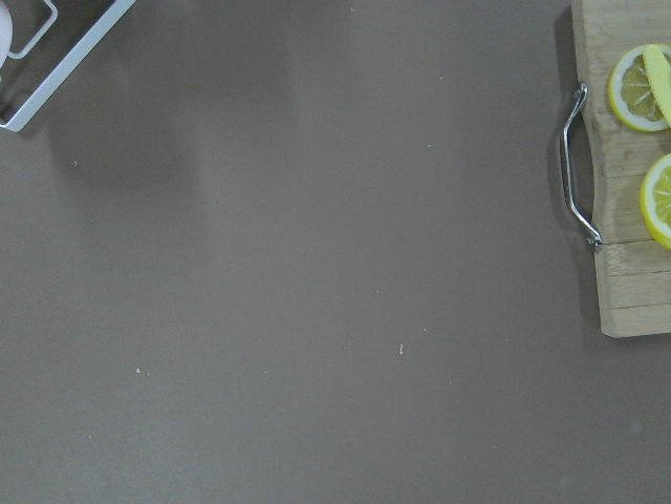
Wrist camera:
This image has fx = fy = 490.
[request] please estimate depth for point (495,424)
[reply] 351 millimetres
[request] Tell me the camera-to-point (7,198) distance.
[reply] 345 millimetres
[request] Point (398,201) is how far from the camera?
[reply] 348 millimetres
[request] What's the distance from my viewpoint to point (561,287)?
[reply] 350 millimetres
